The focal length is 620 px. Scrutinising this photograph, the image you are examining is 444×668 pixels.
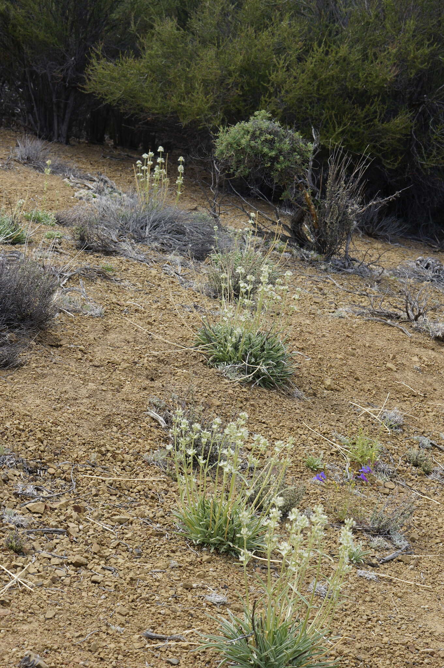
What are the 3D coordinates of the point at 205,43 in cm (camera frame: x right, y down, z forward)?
(-25, -434, 922)

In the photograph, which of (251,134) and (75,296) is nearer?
(75,296)

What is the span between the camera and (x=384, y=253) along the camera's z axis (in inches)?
314

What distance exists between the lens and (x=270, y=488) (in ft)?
8.87

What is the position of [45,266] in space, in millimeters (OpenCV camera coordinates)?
(-1210, -462, 4227)

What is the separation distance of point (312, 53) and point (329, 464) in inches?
267

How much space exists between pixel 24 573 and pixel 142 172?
26.1ft

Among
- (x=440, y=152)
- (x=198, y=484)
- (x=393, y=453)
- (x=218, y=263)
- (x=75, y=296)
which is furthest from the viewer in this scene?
(x=440, y=152)

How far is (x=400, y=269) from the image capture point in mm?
7109

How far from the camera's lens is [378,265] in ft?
22.6

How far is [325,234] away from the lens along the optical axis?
6520 mm

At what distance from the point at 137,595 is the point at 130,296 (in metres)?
2.74

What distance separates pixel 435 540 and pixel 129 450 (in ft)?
5.05

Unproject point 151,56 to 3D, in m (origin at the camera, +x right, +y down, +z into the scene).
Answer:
(-0.99, -3.89, 8.66)

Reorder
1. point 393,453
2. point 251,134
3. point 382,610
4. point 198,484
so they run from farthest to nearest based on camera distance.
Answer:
point 251,134 → point 393,453 → point 198,484 → point 382,610

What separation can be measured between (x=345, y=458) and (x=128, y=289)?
218 cm

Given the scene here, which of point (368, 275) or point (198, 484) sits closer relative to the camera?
point (198, 484)

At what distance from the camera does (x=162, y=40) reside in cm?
894

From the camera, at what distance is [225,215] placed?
25.6ft

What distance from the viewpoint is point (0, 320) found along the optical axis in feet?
11.7

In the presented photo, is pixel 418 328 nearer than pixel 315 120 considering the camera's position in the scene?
Yes

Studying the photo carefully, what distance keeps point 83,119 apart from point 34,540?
921 centimetres

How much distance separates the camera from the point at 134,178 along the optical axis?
8828 millimetres
